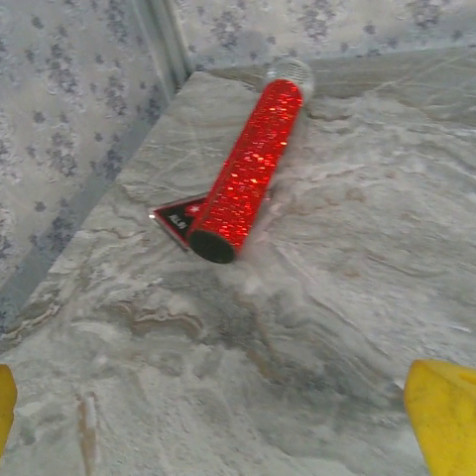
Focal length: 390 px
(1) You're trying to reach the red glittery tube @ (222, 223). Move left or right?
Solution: Right.
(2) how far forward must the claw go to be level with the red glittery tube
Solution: 17.8 cm.
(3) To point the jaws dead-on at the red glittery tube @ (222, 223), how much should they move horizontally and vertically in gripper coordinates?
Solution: Right 1.1 cm, then down 3.5 cm.
